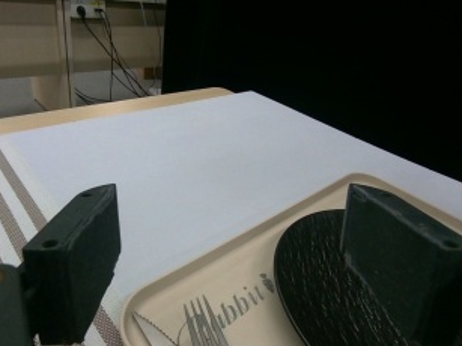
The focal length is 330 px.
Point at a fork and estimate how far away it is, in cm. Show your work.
Pixel: (200, 327)
Edges: (191, 341), (219, 327)
Apparent size = sqrt((219 - 191)^2 + (341 - 327)^2) = 31 px
Actual size ≈ 2.3 cm
Distance = focal length * actual size / apparent size = 330 * 2.3 / 31 = 24.5 cm
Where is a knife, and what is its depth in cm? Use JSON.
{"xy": [154, 334], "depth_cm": 22.3}
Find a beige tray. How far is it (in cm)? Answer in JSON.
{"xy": [227, 274], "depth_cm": 27.7}
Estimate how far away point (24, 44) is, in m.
0.89
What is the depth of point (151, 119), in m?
0.53
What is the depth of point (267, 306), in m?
0.26
